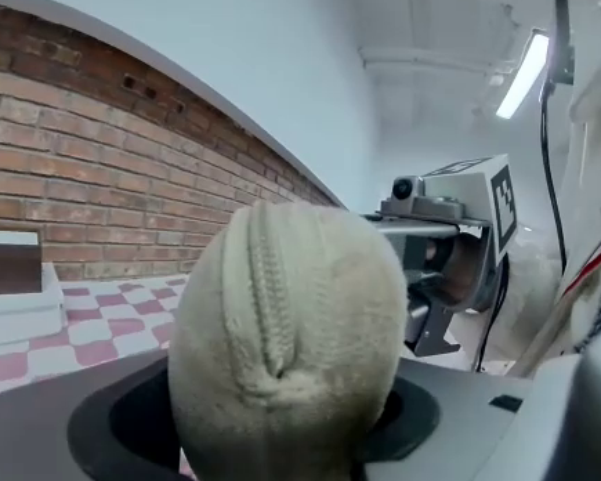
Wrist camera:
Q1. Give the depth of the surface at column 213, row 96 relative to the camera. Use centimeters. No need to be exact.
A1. 57 centimeters

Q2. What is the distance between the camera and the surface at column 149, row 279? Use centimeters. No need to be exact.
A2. 61 centimeters

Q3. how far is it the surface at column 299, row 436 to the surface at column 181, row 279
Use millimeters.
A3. 801 millimeters

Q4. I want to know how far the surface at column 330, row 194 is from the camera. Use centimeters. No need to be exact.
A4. 183 centimeters

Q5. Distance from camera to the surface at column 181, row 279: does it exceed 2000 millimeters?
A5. no

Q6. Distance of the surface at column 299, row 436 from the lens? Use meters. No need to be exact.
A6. 0.06 meters

